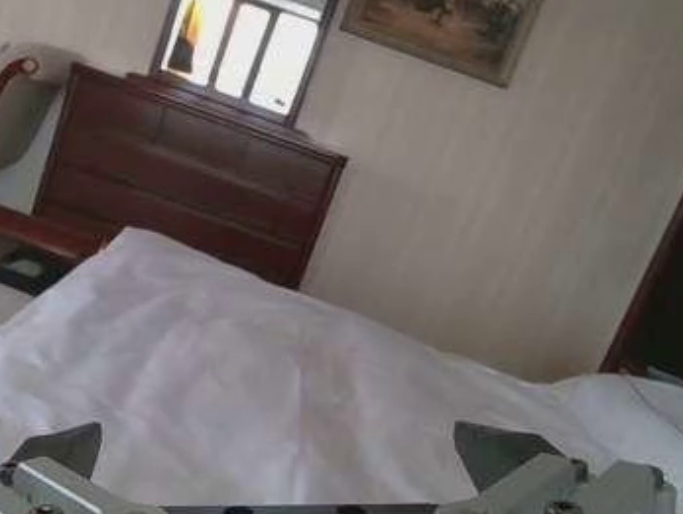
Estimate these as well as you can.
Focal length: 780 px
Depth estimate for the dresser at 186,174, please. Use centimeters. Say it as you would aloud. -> three hundred fourteen centimetres
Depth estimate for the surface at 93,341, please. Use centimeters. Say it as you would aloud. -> one hundred four centimetres
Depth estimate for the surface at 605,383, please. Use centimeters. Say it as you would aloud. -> one hundred seventy-eight centimetres
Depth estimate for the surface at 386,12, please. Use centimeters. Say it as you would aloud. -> three hundred fifty-five centimetres
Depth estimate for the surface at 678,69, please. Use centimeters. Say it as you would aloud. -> three hundred seventy-four centimetres
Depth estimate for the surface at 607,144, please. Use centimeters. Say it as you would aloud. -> three hundred seventy-seven centimetres
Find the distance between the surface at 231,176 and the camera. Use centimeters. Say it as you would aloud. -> three hundred sixteen centimetres
